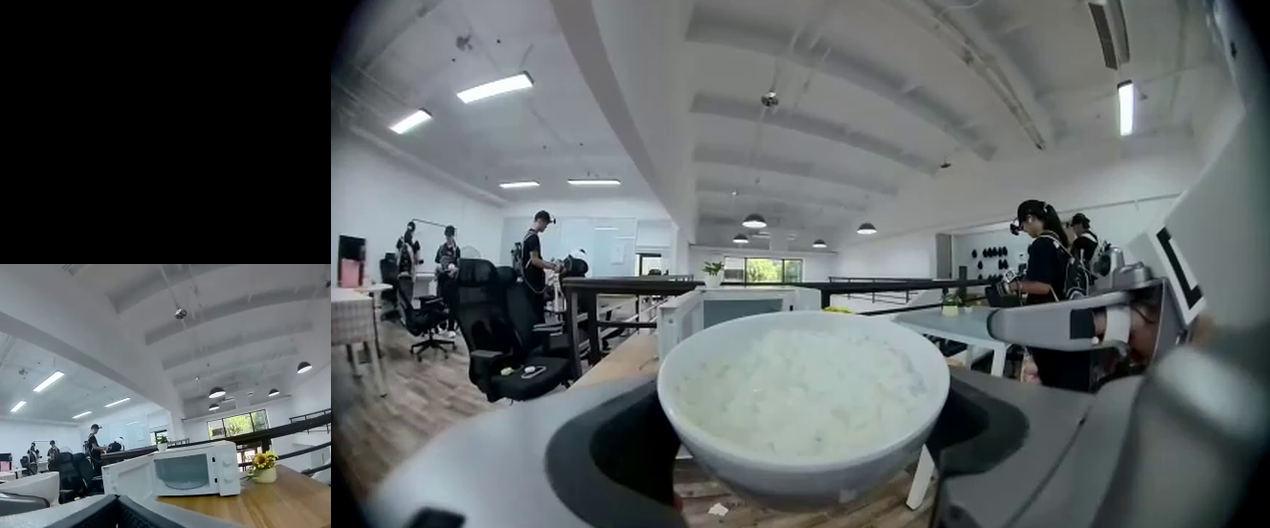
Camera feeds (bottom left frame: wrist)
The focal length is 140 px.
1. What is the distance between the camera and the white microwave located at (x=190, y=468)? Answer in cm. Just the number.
92.1
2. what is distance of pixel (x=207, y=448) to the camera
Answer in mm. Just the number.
707
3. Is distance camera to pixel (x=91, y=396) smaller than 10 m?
yes
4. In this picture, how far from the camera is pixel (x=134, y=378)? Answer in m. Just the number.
2.641
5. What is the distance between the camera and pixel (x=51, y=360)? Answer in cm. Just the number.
291.7
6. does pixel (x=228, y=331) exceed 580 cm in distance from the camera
no
